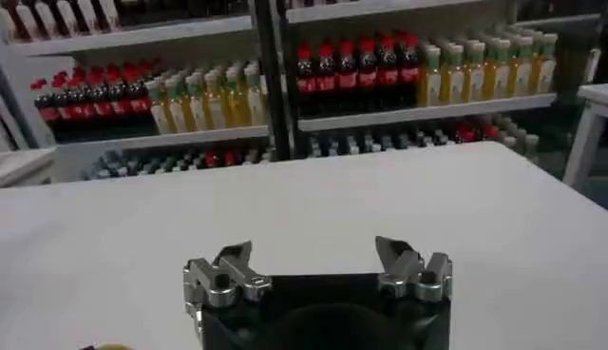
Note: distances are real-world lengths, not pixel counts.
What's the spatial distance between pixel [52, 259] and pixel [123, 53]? 46.8 in
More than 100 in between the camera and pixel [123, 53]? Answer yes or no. no
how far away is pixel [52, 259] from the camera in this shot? 17.5 in
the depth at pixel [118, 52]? 52.3 in
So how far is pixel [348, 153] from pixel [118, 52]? 41.9 in
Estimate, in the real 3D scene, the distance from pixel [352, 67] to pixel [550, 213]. 31.6 in
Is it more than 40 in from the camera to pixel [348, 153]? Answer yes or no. yes
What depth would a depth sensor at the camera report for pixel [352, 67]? 42.2 in
